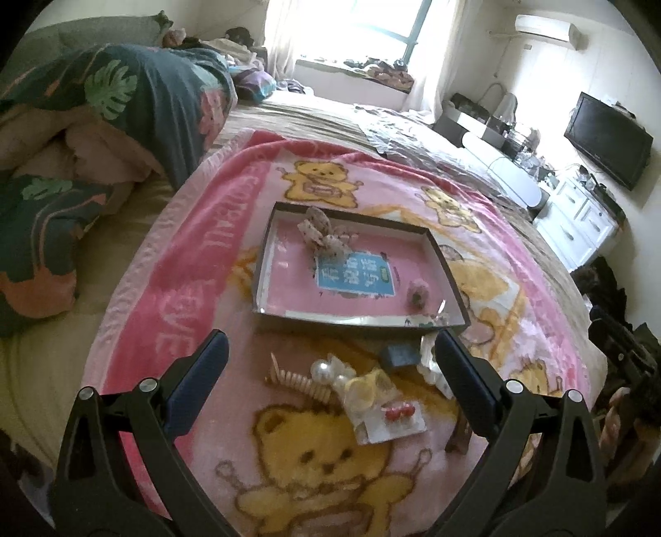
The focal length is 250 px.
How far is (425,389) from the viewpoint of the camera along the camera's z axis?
274 millimetres

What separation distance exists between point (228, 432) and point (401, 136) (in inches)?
52.33

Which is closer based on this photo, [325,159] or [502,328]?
[502,328]

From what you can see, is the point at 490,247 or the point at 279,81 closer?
the point at 490,247

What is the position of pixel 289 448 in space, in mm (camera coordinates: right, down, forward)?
(-39, 178, 195)

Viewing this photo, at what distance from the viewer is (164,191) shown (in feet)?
1.455

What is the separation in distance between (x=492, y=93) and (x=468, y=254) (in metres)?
3.066

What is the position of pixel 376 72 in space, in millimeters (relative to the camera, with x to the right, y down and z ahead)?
(504, -2078, 2166)

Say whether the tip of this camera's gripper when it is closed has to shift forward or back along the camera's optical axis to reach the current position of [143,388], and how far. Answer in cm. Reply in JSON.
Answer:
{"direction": "back", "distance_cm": 7.0}

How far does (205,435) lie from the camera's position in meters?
0.184

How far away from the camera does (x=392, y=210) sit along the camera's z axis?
1.842ft

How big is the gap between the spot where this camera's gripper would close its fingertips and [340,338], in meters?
0.184

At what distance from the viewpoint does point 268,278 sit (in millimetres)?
345

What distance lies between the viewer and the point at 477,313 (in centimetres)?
40.0

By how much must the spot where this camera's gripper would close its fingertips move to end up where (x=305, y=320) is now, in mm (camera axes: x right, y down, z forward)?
(-26, 28, 143)

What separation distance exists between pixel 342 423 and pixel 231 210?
381 millimetres

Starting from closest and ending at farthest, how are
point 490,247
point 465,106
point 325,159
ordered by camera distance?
point 490,247
point 325,159
point 465,106

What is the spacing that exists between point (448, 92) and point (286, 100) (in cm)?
221.1

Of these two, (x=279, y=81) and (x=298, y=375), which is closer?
(x=298, y=375)

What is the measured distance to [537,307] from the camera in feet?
1.522

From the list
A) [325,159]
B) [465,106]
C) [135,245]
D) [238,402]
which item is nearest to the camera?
[238,402]

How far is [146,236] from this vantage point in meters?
0.322

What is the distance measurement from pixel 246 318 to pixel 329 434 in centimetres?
16.7

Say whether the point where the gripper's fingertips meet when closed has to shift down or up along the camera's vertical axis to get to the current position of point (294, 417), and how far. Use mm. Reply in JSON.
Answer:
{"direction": "down", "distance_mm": 120}

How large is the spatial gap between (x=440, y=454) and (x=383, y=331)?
174mm

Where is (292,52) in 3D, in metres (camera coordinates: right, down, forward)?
(-0.378, -2.126, 1.894)

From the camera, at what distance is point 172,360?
0.227 metres
